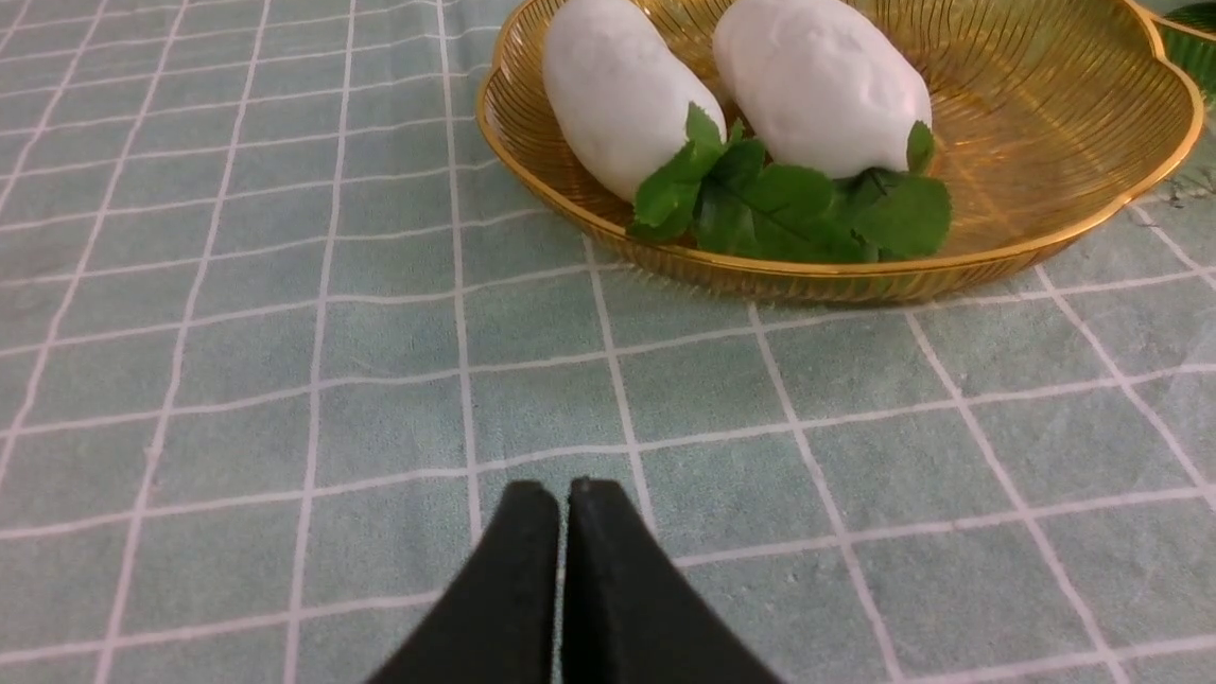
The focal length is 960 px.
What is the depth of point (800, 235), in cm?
29.5
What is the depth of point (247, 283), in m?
0.35
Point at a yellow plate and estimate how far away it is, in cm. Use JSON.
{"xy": [1057, 122], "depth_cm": 36.8}
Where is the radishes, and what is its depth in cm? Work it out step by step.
Position in the image: (622, 91)
Opposite edges: (563, 136), (670, 50)
Apparent span = √((670 − 563)² + (136 − 50)²) = 137 px
Actual span ≈ 4.8 cm
Depth = focal length × actual span / apparent span = 960 × 4.8 / 137 = 33.6 cm
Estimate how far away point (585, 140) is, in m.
0.34
